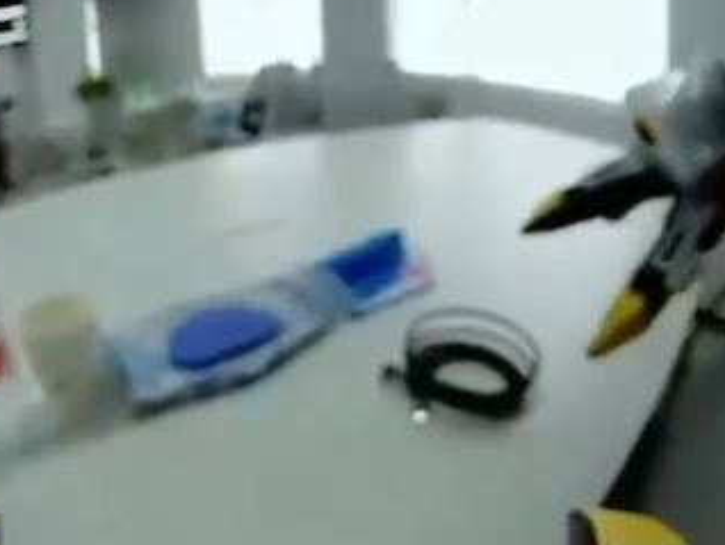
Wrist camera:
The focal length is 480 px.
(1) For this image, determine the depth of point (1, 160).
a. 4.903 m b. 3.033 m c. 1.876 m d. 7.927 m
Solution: c.
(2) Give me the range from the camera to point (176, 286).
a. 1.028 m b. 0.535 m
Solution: b.
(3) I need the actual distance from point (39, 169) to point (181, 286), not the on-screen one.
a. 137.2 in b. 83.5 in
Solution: b.
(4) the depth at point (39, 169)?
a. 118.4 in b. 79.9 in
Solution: b.
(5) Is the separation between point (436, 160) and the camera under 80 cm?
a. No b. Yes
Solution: a.
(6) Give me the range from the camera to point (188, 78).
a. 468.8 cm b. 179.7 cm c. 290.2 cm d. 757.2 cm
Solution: a.
